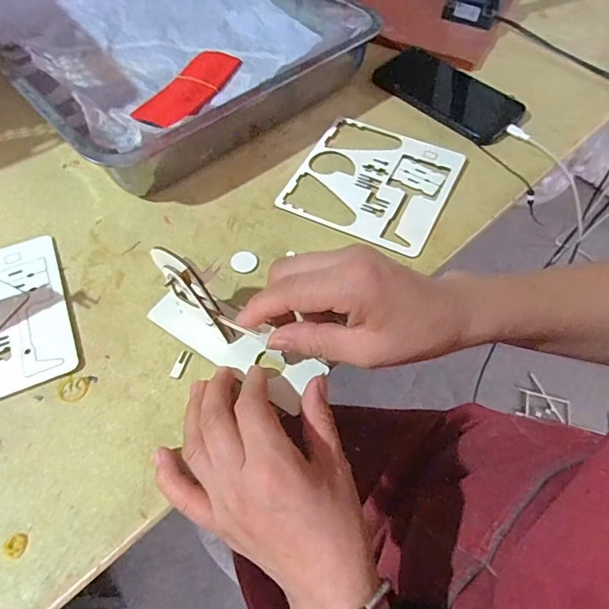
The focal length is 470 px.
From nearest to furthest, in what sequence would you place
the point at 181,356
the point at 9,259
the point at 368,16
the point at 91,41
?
1. the point at 181,356
2. the point at 9,259
3. the point at 368,16
4. the point at 91,41

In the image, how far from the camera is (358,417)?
1.738ft

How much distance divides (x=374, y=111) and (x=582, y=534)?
1.449 feet

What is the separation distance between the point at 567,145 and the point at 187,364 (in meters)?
0.450

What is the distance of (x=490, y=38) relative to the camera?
586 mm

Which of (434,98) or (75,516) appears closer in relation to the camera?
(75,516)

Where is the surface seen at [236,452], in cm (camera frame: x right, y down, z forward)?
(-4.1, 8.8, 28.0)

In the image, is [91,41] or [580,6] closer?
[91,41]

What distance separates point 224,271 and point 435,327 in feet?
0.625

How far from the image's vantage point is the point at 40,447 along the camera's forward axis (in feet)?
1.053

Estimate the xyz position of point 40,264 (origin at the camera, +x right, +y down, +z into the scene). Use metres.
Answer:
(-0.226, -0.034, 0.402)

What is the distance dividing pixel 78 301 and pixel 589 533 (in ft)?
1.233

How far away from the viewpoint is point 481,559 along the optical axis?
0.331 metres

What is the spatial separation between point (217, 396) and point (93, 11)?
581mm

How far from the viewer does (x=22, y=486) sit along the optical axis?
308 millimetres

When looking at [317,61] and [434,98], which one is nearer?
[317,61]

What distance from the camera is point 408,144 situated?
1.581 feet

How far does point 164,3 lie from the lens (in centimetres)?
63.3

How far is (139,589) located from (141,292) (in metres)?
0.748

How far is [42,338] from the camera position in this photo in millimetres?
362

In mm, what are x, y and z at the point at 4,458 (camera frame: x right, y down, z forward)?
(-202, 104, 317)

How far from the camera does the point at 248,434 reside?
0.283 m

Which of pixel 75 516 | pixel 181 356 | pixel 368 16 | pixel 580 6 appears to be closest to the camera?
pixel 75 516
